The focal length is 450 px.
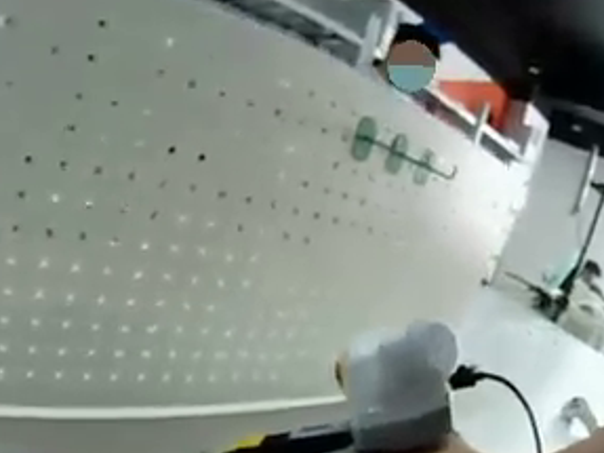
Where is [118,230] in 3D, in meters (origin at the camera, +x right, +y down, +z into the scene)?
(-0.138, 0.001, 0.319)

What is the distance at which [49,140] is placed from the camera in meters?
0.267

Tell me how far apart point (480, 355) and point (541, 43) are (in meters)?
3.541

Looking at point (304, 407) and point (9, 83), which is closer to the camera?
point (9, 83)

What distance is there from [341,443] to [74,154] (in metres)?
0.275

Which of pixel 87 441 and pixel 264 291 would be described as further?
pixel 264 291

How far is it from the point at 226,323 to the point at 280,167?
153mm

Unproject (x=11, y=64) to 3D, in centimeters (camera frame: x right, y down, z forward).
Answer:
(-18.3, -11.4, 23.5)

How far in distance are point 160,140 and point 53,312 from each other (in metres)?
0.160

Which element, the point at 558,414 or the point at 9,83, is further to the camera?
the point at 558,414

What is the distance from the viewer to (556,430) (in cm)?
70.6

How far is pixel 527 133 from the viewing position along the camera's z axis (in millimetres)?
4712

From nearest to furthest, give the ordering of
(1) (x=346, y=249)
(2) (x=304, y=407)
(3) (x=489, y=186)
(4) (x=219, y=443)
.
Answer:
(4) (x=219, y=443) → (1) (x=346, y=249) → (2) (x=304, y=407) → (3) (x=489, y=186)

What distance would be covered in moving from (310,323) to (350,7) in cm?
311.3

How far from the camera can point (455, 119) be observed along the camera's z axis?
3833mm

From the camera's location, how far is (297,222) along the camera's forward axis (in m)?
0.415

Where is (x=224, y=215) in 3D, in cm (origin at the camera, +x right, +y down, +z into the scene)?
(-6.4, -0.9, 36.8)

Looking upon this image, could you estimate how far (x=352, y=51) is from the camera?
2985mm

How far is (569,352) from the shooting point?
138.6cm

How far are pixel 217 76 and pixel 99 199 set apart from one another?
0.418 feet

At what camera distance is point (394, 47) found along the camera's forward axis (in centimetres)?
297.3

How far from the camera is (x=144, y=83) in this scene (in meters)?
0.293

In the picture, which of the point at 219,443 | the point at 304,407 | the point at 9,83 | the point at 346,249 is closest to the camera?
the point at 9,83
